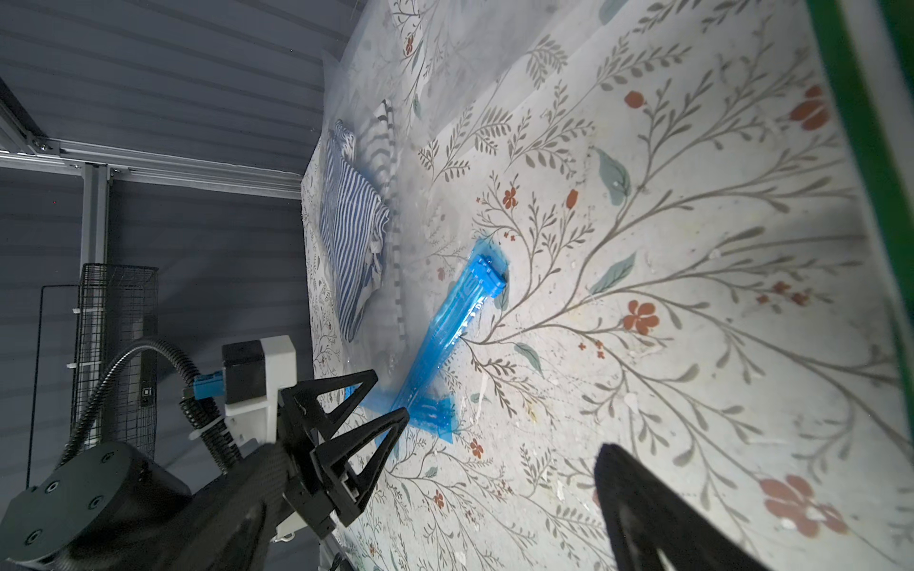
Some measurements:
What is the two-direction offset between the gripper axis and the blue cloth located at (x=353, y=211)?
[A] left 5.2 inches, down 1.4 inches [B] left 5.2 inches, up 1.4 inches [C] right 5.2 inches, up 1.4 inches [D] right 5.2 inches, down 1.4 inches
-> A
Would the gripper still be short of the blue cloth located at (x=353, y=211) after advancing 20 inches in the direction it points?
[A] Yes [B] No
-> B
